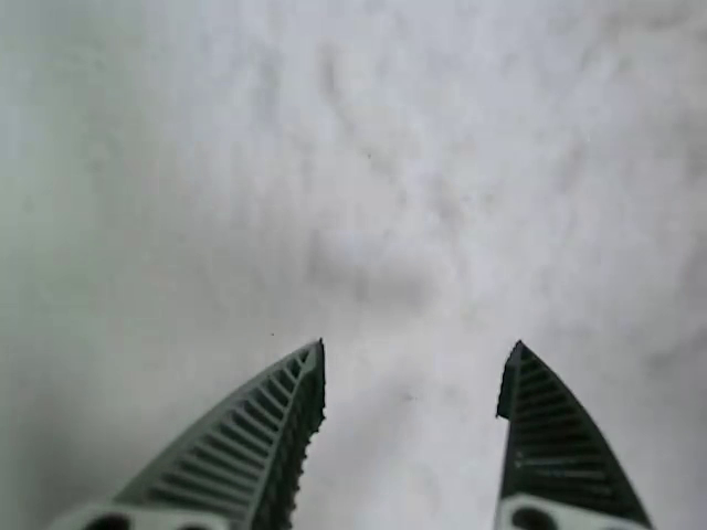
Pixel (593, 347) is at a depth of 14.9 centimeters.
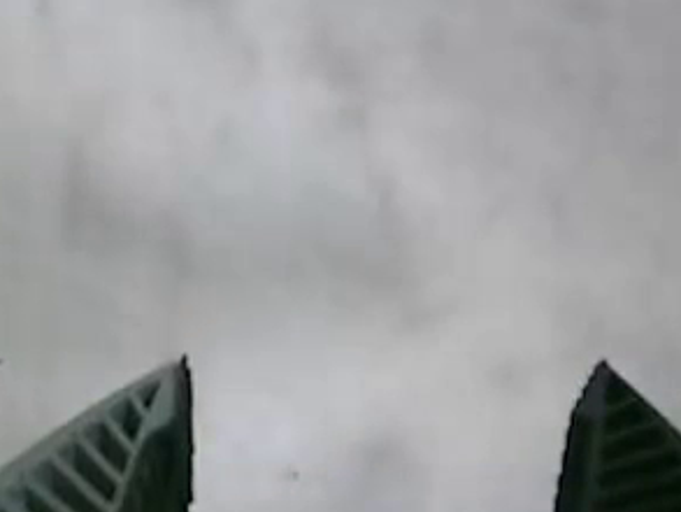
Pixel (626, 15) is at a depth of 14.8 centimeters.
